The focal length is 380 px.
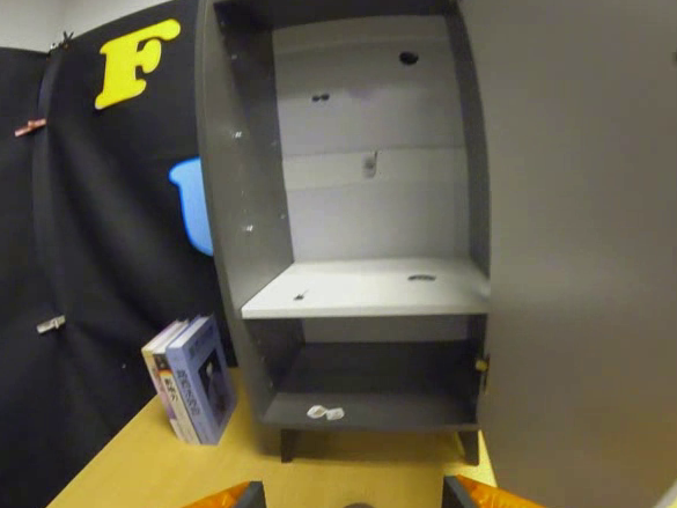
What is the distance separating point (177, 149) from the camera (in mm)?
866

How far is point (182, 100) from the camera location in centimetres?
84.3

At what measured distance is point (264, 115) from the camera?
0.635 meters

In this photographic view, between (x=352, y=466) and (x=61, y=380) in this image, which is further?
(x=61, y=380)

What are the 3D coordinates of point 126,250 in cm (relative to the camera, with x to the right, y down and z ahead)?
(-54.2, -3.5, 87.5)

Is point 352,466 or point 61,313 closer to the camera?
point 352,466

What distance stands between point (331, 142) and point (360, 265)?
28.2cm

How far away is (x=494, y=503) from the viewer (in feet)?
0.300

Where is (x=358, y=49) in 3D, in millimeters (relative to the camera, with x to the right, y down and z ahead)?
(34, -487, 668)

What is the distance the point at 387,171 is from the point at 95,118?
33.58 inches

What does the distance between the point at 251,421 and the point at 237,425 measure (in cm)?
3.0

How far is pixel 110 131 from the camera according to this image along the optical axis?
0.871m

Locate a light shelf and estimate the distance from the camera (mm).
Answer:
[368,289], 540 mm

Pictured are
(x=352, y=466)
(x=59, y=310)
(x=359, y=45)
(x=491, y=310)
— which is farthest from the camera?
(x=59, y=310)

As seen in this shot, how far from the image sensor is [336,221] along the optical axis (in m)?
0.747

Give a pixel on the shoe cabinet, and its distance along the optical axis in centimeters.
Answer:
[360, 219], 73.8 centimeters

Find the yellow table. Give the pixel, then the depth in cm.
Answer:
[129,480], 48.9 cm

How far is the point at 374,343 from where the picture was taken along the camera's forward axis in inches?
29.48

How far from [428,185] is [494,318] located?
37.3 cm

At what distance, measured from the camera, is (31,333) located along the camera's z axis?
72.4cm
